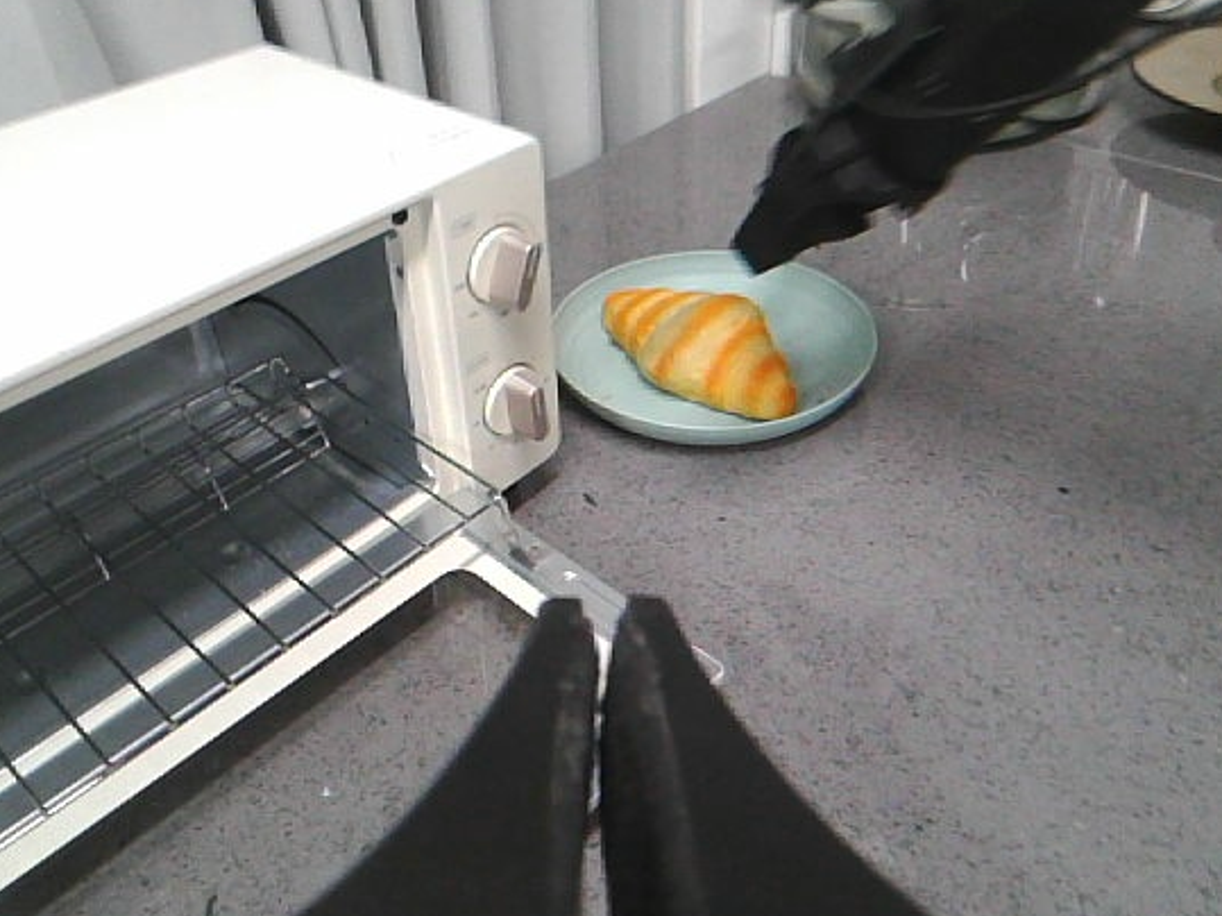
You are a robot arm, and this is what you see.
[request] Does a 40 mm opening suffice to grasp the golden striped bread across its width?
A) Yes
B) No
[reply] B) No
[request] quick check: the plate at (824,332) or the oven closer to cam?
A) the oven
B) the plate
[reply] A) the oven
[request] What's the distance to the golden striped bread from the camera position?
A) 302 mm
B) 1338 mm
C) 635 mm
[reply] C) 635 mm
